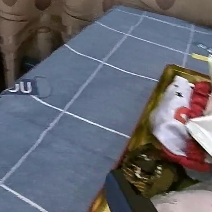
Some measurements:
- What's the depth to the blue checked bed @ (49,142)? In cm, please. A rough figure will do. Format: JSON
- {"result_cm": 26}
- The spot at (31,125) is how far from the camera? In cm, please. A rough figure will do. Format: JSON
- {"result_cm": 27}
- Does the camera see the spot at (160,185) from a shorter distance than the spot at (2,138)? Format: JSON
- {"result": true}
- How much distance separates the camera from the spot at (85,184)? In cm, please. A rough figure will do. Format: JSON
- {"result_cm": 23}
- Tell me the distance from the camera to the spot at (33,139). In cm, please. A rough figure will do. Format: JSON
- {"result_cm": 26}
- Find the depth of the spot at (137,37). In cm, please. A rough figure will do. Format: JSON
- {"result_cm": 47}
